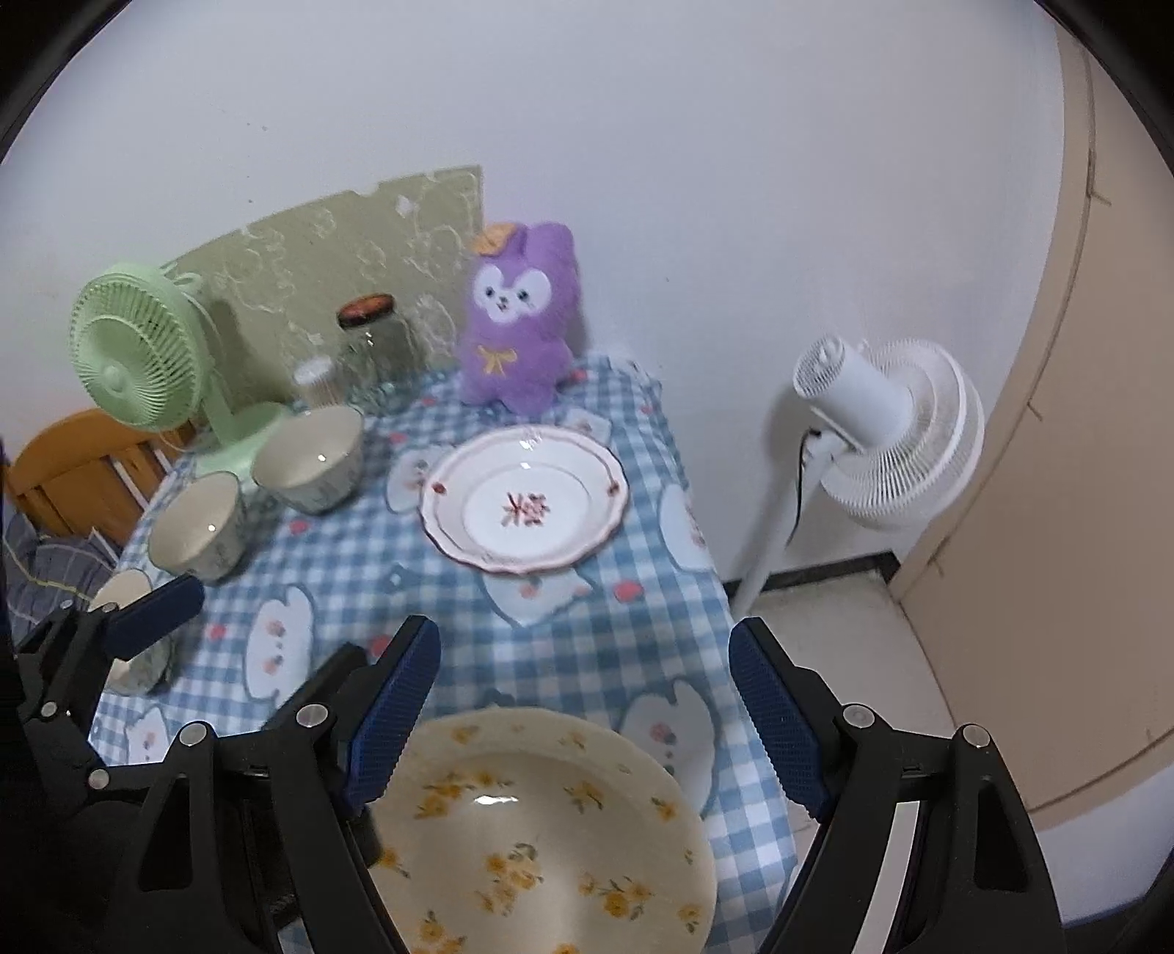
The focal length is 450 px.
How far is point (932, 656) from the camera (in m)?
0.931
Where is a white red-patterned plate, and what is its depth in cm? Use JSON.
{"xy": [532, 498], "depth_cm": 40.6}
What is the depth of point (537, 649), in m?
0.307
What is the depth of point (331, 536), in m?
0.382
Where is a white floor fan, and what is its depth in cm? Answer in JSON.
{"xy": [899, 452], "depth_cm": 47.7}
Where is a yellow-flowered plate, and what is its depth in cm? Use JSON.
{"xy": [532, 833], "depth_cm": 21.2}
